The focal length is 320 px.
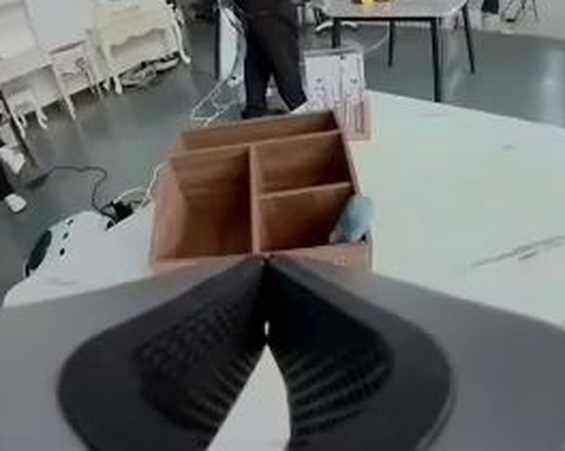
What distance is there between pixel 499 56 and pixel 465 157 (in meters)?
3.007

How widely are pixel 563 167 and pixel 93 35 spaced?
3936 mm

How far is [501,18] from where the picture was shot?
11.658ft

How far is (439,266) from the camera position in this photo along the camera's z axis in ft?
1.071

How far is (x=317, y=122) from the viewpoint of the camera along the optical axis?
360mm

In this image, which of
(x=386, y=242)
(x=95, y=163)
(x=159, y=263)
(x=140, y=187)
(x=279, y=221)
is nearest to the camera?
(x=159, y=263)

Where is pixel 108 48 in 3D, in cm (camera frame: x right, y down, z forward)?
(-189.6, -175.8, 280.2)

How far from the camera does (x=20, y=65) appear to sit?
223.7cm

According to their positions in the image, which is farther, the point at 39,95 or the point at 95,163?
the point at 39,95

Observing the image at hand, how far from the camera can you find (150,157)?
203.6 centimetres

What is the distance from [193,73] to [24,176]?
2000 millimetres

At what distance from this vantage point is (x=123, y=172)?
1942 millimetres

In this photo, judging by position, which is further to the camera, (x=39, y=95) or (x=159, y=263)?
(x=39, y=95)

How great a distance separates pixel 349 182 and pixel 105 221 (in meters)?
1.228

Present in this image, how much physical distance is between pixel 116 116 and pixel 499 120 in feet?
9.766

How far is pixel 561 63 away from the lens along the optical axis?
2.144m

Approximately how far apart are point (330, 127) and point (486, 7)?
5.529 metres

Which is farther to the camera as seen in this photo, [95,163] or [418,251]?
[95,163]

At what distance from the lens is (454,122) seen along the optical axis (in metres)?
0.488

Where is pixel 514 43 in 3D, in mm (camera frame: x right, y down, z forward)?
(2511, -1697, 2609)

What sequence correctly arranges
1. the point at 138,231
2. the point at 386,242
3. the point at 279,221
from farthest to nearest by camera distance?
the point at 138,231
the point at 386,242
the point at 279,221

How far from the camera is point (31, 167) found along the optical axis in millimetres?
2159

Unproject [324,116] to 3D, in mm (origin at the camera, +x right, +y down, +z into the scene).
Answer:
(49, -122, 354)
